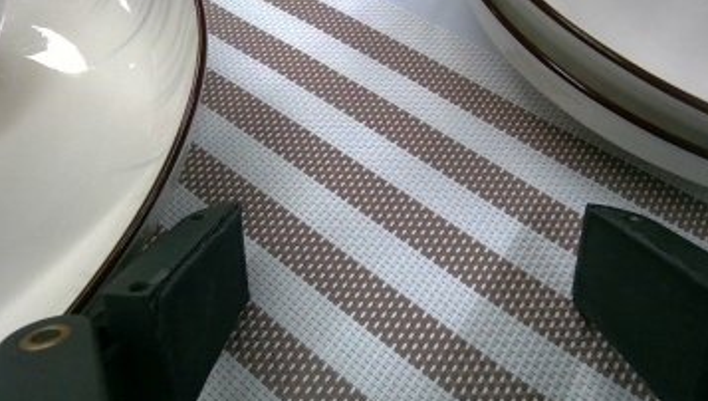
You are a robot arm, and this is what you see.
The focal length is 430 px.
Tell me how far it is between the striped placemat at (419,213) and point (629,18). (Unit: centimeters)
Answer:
9.5
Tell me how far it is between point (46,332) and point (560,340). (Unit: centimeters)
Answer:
9.5
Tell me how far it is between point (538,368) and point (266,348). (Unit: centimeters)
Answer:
6.0
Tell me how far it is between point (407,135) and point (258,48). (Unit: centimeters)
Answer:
5.8
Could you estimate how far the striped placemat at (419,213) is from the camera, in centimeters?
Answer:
11.0
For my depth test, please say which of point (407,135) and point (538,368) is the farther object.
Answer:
point (407,135)
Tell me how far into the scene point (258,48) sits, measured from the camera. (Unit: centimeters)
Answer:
14.0
